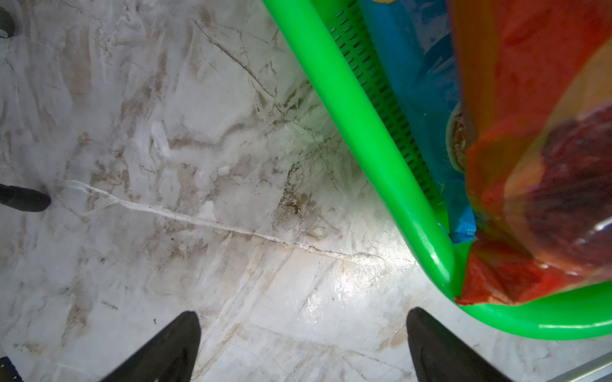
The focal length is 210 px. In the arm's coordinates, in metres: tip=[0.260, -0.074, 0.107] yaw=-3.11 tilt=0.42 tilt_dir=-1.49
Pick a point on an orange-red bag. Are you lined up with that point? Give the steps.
Orange-red bag: at (534, 49)
Where the gripper would land: (305, 252)
Gap right in the image ≈ 0.067 m
Gap up in the image ≈ 0.091 m
Image right, in the arm's axes = (cos(yaw), sin(yaw)) = (cos(-3.11), sin(-3.11)) = (-1.000, -0.032)
Image up, in the arm's axes = (-sin(yaw), cos(yaw)) = (0.032, -1.000)
Move = gap right · image right + gap up · image up = 0.067 · (-1.000, -0.032) + 0.091 · (0.032, -1.000) = (-0.064, -0.093) m
Target = tip + move = (0.260, -0.074) + (-0.064, -0.093) = (0.196, -0.167) m
Distance to move = √((-0.064)² + (-0.093)²) = 0.113 m
Lined up (within 0.02 m)? 0.113 ≥ 0.02, so no
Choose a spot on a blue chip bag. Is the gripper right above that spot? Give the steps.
Blue chip bag: at (409, 28)
Where the gripper would land: (305, 252)
Gap right in the image ≈ 0.056 m
Gap up in the image ≈ 0.132 m
Image right, in the arm's axes = (cos(yaw), sin(yaw)) = (cos(-3.11), sin(-3.11)) = (-1.000, -0.032)
Image up, in the arm's axes = (-sin(yaw), cos(yaw)) = (0.032, -1.000)
Move = gap right · image right + gap up · image up = 0.056 · (-1.000, -0.032) + 0.132 · (0.032, -1.000) = (-0.052, -0.134) m
Target = tip + move = (0.260, -0.074) + (-0.052, -0.134) = (0.208, -0.208) m
Distance to move = √((-0.052)² + (-0.134)²) = 0.144 m
Lined up (within 0.02 m)? 0.144 ≥ 0.02, so no
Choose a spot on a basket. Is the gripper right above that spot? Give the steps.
Basket: at (321, 27)
Where the gripper would land: (305, 252)
Gap right in the image ≈ 0.009 m
Gap up in the image ≈ 0.115 m
Image right, in the arm's axes = (cos(yaw), sin(yaw)) = (cos(-3.11), sin(-3.11)) = (-1.000, -0.032)
Image up, in the arm's axes = (-sin(yaw), cos(yaw)) = (0.032, -1.000)
Move = gap right · image right + gap up · image up = 0.009 · (-1.000, -0.032) + 0.115 · (0.032, -1.000) = (-0.005, -0.115) m
Target = tip + move = (0.260, -0.074) + (-0.005, -0.115) = (0.255, -0.189) m
Distance to move = √((-0.005)² + (-0.115)²) = 0.115 m
Lined up (within 0.02 m)? 0.115 ≥ 0.02, so no
